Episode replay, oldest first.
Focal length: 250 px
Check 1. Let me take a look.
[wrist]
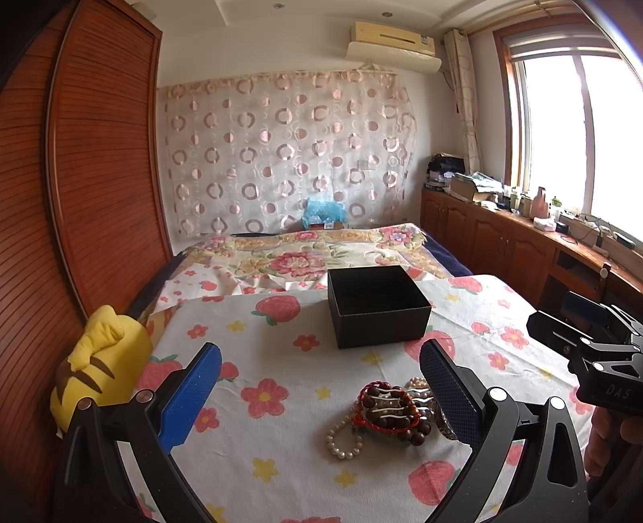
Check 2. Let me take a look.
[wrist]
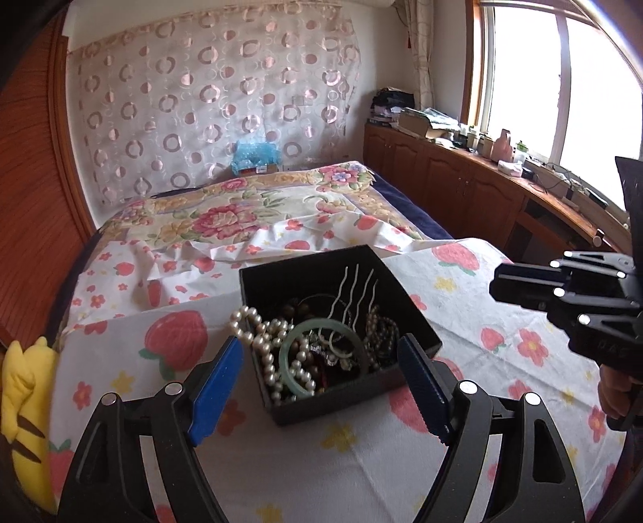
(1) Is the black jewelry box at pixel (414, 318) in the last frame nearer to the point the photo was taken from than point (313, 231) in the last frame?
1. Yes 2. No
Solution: 1. Yes
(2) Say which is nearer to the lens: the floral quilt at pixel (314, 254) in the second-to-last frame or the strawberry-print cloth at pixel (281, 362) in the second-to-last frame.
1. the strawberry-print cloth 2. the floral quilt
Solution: 1. the strawberry-print cloth
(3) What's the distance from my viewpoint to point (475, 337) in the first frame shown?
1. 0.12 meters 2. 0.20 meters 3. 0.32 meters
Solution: 3. 0.32 meters
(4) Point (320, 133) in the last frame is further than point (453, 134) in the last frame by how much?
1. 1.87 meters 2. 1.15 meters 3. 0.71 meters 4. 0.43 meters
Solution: 4. 0.43 meters
